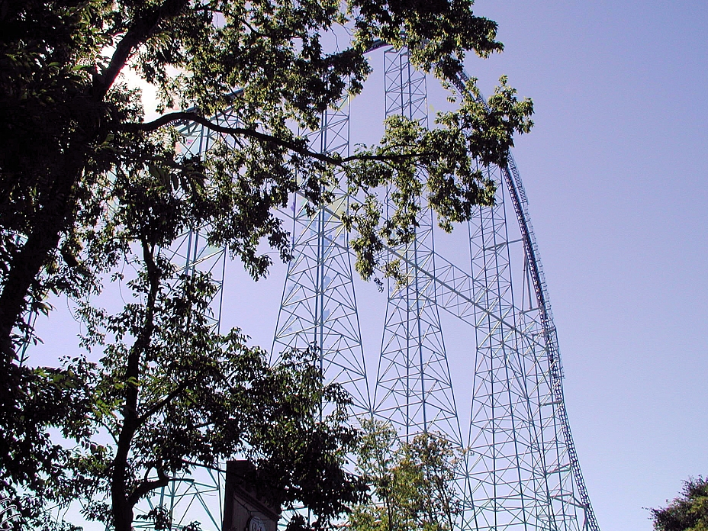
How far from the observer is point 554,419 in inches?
920

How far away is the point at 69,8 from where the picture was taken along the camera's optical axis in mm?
4613

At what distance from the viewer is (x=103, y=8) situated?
8.16 meters

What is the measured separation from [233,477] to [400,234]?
4.57 metres

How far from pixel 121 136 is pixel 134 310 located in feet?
6.93

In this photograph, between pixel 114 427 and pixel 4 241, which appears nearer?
pixel 4 241

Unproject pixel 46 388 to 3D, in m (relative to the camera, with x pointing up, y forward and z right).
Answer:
(-0.79, 4.43, -1.97)

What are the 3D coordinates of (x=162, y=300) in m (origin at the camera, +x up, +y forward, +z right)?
(-0.34, 6.57, -1.82)

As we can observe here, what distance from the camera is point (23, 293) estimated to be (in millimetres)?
4565

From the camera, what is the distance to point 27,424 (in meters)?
4.38

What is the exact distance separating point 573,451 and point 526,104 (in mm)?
19948

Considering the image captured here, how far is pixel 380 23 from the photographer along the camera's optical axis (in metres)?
8.57

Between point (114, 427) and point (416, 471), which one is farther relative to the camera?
point (416, 471)

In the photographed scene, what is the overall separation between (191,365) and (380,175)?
13.1 feet

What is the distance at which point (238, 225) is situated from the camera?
8288mm

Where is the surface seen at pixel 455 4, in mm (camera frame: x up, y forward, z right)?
(3207, 8499, 1255)

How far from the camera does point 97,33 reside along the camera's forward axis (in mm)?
4617

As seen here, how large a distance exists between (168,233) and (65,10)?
280 centimetres

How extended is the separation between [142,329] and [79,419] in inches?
63.2

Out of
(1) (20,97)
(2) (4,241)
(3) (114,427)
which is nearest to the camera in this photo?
(1) (20,97)

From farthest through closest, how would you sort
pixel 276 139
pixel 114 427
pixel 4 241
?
pixel 276 139 > pixel 114 427 > pixel 4 241

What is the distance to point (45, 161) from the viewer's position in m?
3.59

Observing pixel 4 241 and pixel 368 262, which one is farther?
pixel 368 262
